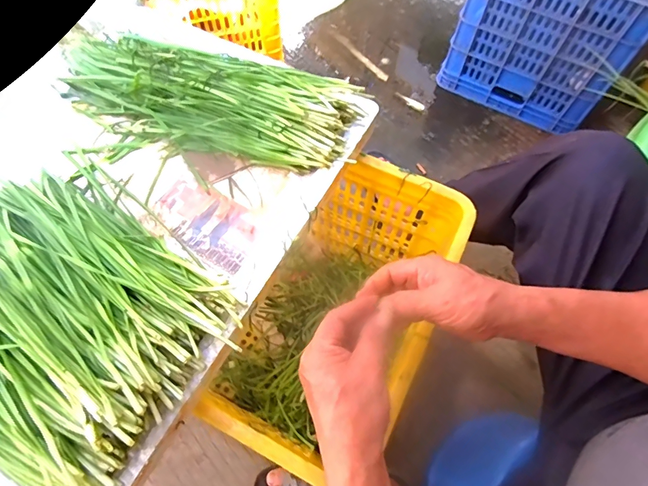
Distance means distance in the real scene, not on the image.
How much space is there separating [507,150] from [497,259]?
1.038 feet

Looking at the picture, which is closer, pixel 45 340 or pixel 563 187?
pixel 45 340

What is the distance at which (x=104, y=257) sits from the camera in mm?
403

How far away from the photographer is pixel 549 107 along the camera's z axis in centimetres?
102.4

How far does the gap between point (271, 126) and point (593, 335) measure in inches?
16.40

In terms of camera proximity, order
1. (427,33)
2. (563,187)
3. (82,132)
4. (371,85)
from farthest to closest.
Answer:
(427,33), (371,85), (82,132), (563,187)

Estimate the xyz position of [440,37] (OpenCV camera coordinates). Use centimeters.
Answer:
(37.1, -65.5, 126.8)

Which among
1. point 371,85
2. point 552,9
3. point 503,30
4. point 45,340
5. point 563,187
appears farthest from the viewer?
point 371,85

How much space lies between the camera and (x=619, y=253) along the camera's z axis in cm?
45.4

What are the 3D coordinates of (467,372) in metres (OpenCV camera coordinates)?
(0.272, 0.246, 0.758)

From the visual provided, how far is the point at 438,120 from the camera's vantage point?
108.6 cm

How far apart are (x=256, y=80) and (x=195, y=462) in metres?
0.667

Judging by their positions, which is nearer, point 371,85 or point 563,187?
point 563,187

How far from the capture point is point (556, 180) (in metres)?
0.512

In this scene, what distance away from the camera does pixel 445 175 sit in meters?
1.007

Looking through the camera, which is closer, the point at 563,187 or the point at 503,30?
the point at 563,187

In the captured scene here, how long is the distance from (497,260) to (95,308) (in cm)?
82.0

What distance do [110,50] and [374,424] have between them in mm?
620

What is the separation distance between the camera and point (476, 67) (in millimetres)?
1042

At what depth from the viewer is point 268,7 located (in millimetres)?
955

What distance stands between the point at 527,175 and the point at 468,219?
105mm

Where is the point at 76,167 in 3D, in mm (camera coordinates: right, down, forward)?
(-331, -100, 532)

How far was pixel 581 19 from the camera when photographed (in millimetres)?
833
